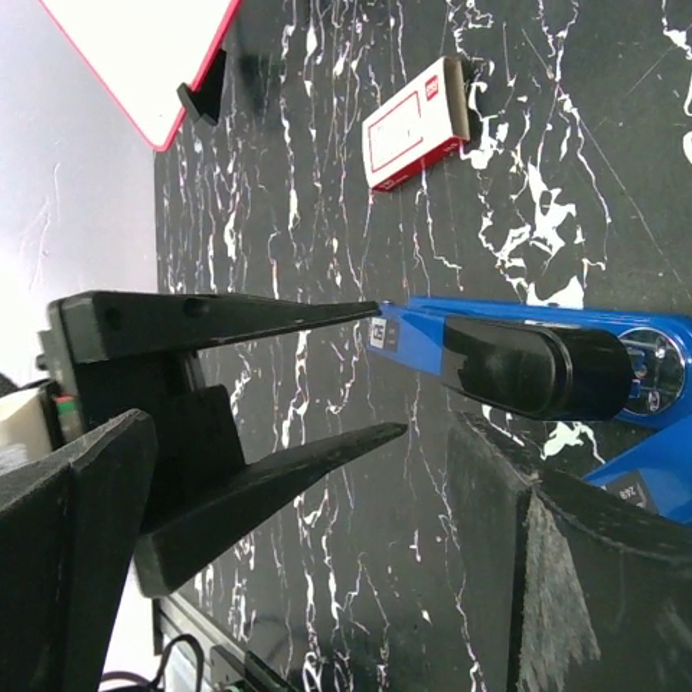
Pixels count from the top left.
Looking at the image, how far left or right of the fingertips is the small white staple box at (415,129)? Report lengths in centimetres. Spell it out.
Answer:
Five centimetres right
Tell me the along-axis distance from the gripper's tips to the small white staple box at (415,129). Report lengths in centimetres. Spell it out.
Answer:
Nineteen centimetres
